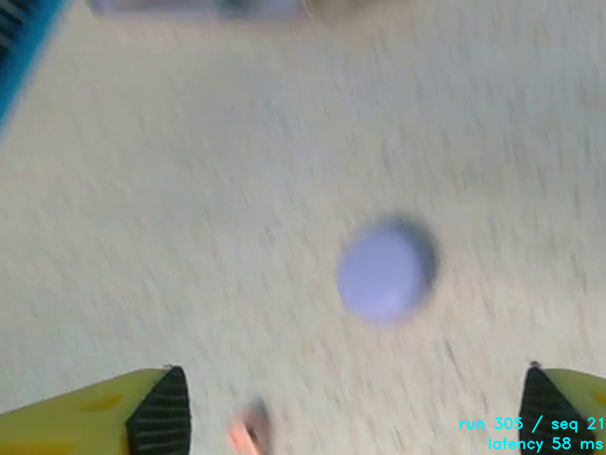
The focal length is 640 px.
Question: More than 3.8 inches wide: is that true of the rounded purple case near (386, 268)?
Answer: Nope

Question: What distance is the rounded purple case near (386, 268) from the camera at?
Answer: 12.4 inches from the camera.

